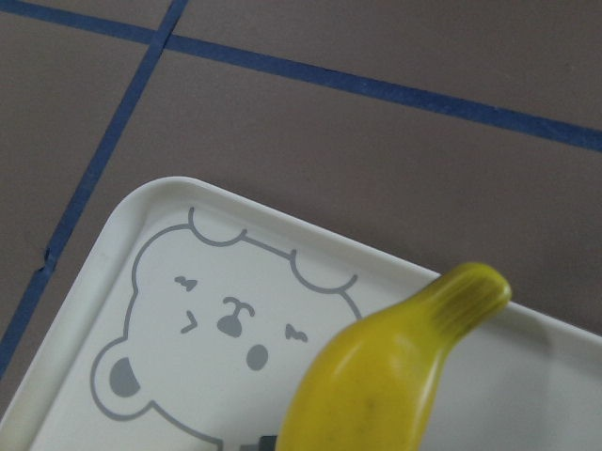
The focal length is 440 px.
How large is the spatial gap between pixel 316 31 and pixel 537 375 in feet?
0.62

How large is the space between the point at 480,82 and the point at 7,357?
0.26 metres

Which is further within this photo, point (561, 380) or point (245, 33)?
point (245, 33)

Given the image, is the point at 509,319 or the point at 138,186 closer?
the point at 509,319

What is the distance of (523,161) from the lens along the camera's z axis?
190 millimetres

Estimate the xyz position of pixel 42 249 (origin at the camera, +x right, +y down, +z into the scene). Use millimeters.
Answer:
(-133, 11, 225)

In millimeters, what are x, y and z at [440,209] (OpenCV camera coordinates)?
(61, -8, 191)

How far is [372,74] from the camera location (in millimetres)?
216

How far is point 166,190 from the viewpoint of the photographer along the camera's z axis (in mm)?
209

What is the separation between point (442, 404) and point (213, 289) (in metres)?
0.11

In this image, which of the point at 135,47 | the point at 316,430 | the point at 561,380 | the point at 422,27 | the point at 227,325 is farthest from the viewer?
the point at 135,47

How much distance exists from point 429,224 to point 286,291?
0.226ft

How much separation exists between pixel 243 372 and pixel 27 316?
0.381 feet

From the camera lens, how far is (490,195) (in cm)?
18.9

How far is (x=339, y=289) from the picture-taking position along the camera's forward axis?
188mm

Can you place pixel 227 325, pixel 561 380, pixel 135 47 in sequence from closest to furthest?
1. pixel 561 380
2. pixel 227 325
3. pixel 135 47

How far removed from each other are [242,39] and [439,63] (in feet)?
0.34

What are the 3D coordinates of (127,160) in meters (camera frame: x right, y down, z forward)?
(-0.091, -0.036, 0.230)

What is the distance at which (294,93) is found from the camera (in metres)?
0.22

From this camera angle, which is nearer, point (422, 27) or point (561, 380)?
point (561, 380)

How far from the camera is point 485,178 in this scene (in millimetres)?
191

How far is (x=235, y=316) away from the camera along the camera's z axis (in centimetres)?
19.3

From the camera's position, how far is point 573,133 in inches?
7.45
